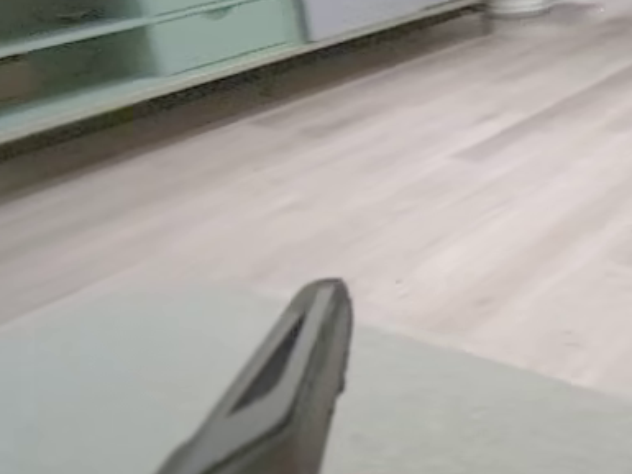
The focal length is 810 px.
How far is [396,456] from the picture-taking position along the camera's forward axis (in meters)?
0.365

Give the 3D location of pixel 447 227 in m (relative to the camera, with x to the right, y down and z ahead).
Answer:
(0.241, -0.019, 1.486)

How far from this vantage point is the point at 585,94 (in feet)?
7.006

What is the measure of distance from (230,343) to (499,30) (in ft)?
9.155

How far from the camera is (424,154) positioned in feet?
6.145

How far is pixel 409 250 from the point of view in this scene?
1421 mm

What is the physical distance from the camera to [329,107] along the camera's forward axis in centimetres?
238.0

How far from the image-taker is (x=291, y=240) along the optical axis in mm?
1555

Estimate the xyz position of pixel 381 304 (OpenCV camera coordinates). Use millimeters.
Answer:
(103, 105, 1271)

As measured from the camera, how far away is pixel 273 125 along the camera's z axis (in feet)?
7.539

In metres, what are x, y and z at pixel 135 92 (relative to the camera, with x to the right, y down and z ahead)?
(-0.426, -0.354, 2.119)

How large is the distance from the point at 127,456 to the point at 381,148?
161.1cm

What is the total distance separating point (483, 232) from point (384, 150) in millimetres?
575

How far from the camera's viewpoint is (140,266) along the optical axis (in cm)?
157.5

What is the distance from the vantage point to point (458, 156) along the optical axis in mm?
1836
